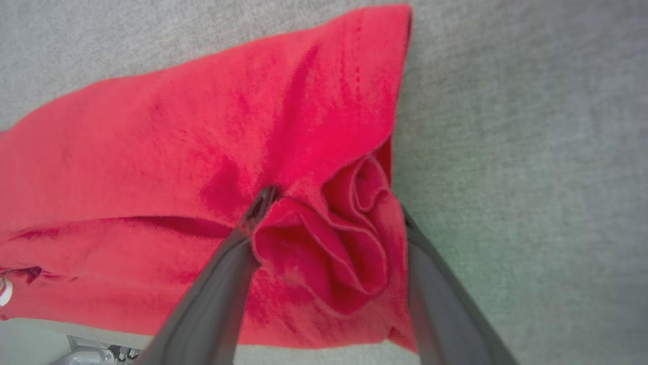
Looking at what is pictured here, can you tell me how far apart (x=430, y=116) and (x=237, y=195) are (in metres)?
0.08

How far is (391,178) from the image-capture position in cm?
8.7

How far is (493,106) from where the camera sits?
0.08 m

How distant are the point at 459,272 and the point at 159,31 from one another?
6.08 inches

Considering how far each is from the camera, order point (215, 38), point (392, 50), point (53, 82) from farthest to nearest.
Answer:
point (53, 82) → point (215, 38) → point (392, 50)

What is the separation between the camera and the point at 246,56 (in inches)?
3.30

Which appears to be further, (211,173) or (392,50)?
(211,173)

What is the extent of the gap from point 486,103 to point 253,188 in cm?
8.7

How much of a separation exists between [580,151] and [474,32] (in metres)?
0.05

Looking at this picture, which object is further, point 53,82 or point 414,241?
point 53,82

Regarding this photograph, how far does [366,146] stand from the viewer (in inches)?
2.96

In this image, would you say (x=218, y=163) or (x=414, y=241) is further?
(x=218, y=163)

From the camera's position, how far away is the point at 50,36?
12.1 centimetres

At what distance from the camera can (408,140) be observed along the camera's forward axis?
85 mm

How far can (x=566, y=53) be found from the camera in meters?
0.07

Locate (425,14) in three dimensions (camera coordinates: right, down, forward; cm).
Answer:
(3.2, -5.1, 7.5)

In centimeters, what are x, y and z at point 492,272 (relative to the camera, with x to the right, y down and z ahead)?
(6.3, 3.5, 9.0)

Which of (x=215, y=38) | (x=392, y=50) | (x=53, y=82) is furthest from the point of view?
(x=53, y=82)

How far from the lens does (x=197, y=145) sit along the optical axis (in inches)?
3.98

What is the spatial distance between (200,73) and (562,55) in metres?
0.12

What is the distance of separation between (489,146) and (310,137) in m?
0.06

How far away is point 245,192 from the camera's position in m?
0.10

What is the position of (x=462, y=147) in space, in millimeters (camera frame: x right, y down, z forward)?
(46, -10, 81)
